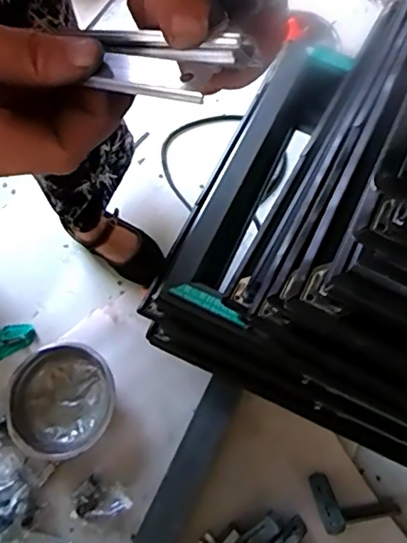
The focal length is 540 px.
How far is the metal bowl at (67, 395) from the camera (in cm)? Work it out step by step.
Edges: (62, 343), (62, 462)
Real size ≈ 21.0 cm
Apparent size = 462 − 343 = 119 px
Distance = focal length × real size / apparent size = 540 × 21.0 / 119 = 95.3 cm
